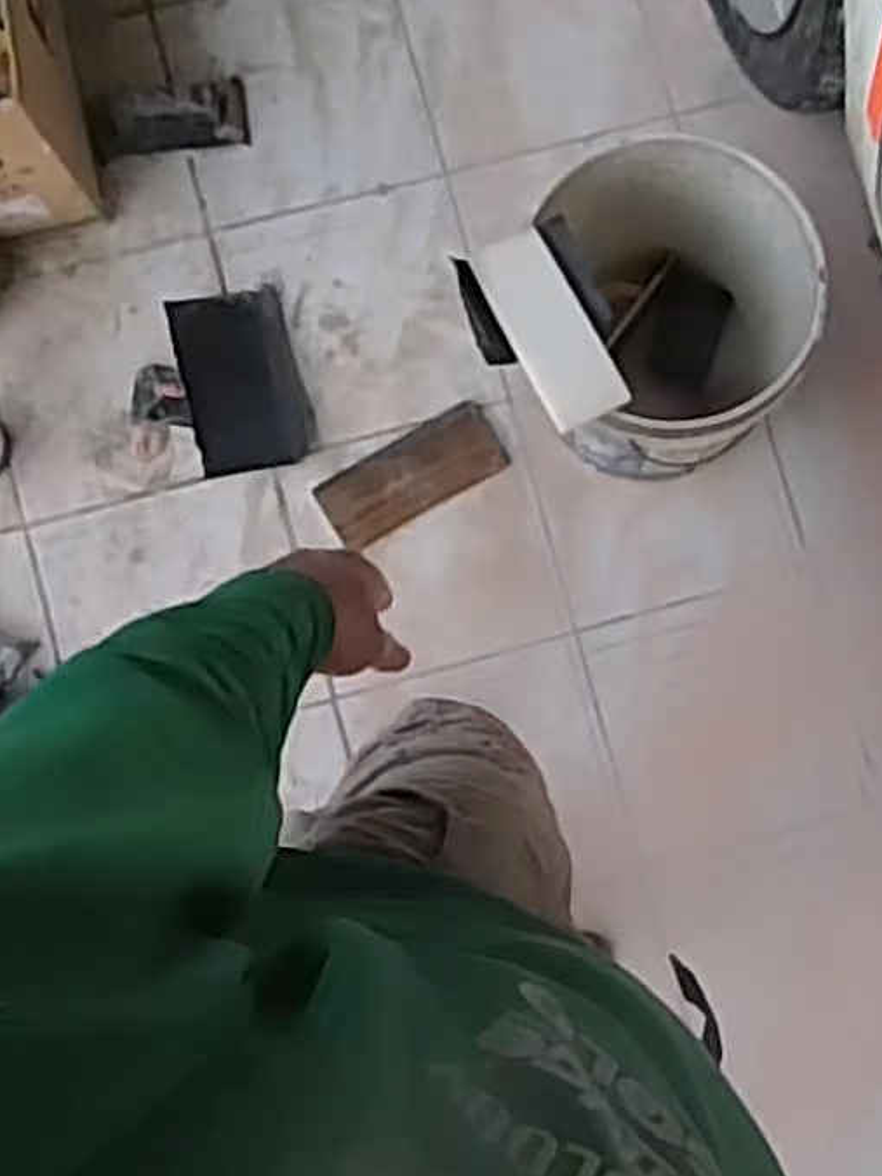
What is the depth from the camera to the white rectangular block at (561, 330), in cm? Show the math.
Opposite edges: (499, 241), (598, 420)
Actual size across the view ~ 19.5 cm
Size in pixels = sqrt((598 - 499)**2 + (420 - 241)**2) = 205 px
Focal length ~ 1220 px
Distance = focal length * actual size / size in pixels = 1220 * 19.5 / 205 = 116.0 cm
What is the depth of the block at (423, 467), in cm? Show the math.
Opposite edges: (327, 522), (494, 427)
Actual size across the view ~ 24.6 cm
Size in pixels = sqrt((494 - 327)**2 + (522 - 427)**2) = 192 px
Distance = focal length * actual size / size in pixels = 1220 * 24.6 / 192 = 156.3 cm
